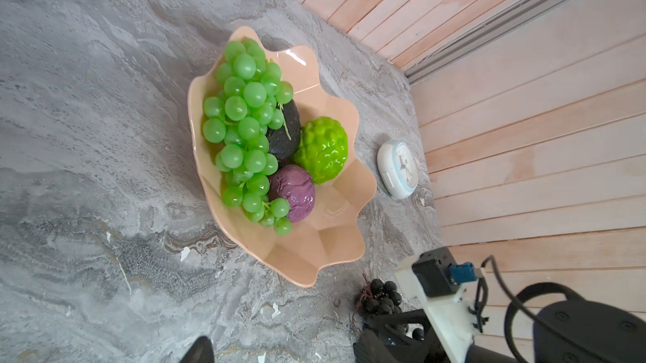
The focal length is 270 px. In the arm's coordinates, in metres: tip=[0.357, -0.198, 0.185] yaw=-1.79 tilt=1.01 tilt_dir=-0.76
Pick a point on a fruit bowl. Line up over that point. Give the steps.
Fruit bowl: at (323, 241)
Spot straight below the gripper: (145, 321)
Error right in the image: about 0.172 m
Error up in the image: about 0.072 m
Image right, in the arm's axes = (cos(yaw), sin(yaw)) = (cos(-1.79), sin(-1.79)) = (-0.217, -0.976)
Image up, in the arm's axes = (-sin(yaw), cos(yaw)) = (0.976, -0.217)
Move = error right * image right + error up * image up = 0.172 * (-0.217, -0.976) + 0.072 * (0.976, -0.217) = (0.033, -0.183) m
Goal = tip + move = (0.357, -0.198) + (0.033, -0.183) = (0.390, -0.381) m
Length of the move = sqrt(0.033^2 + (-0.183)^2) = 0.186 m
Already lined up (within 0.02 m)? 0.186 >= 0.02, so no
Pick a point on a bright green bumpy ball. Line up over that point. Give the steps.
Bright green bumpy ball: at (320, 156)
Spot straight below the gripper: (145, 321)
Error right in the image: about 0.137 m
Error up in the image: about 0.151 m
Image right, in the arm's axes = (cos(yaw), sin(yaw)) = (cos(-1.79), sin(-1.79)) = (-0.217, -0.976)
Image up, in the arm's axes = (-sin(yaw), cos(yaw)) = (0.976, -0.217)
Move = error right * image right + error up * image up = 0.137 * (-0.217, -0.976) + 0.151 * (0.976, -0.217) = (0.118, -0.166) m
Goal = tip + move = (0.357, -0.198) + (0.118, -0.166) = (0.475, -0.364) m
Length of the move = sqrt(0.118^2 + (-0.166)^2) = 0.204 m
Already lined up (within 0.02 m)? 0.204 >= 0.02, so no
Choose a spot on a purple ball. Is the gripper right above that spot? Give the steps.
Purple ball: at (291, 181)
Spot straight below the gripper: (145, 321)
Error right in the image: about 0.106 m
Error up in the image: about 0.121 m
Image right, in the arm's axes = (cos(yaw), sin(yaw)) = (cos(-1.79), sin(-1.79)) = (-0.217, -0.976)
Image up, in the arm's axes = (-sin(yaw), cos(yaw)) = (0.976, -0.217)
Move = error right * image right + error up * image up = 0.106 * (-0.217, -0.976) + 0.121 * (0.976, -0.217) = (0.095, -0.130) m
Goal = tip + move = (0.357, -0.198) + (0.095, -0.130) = (0.452, -0.328) m
Length of the move = sqrt(0.095^2 + (-0.130)^2) = 0.161 m
Lined up (within 0.02 m)? 0.161 >= 0.02, so no
